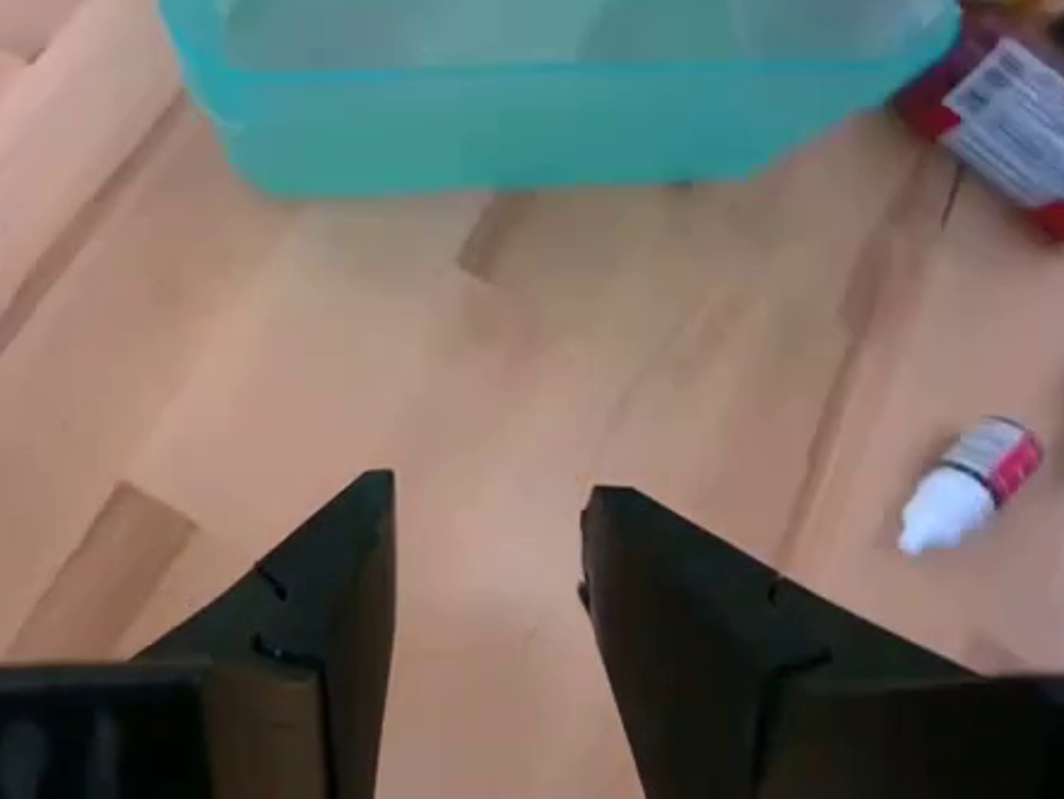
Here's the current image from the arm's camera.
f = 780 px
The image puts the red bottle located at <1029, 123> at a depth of 23.3cm.
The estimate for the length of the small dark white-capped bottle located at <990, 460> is 5.0cm.
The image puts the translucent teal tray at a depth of 18.5cm.
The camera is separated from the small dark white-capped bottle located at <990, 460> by 21.4cm.
